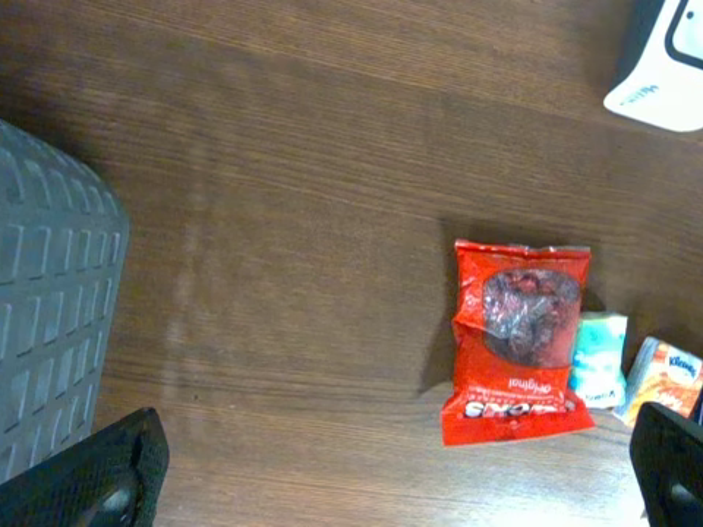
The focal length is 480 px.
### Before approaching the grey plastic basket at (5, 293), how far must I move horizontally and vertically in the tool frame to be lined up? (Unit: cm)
17.0cm left, then 2.7cm down

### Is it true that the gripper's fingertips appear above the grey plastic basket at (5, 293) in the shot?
no

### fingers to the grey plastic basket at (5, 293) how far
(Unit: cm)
20.0cm

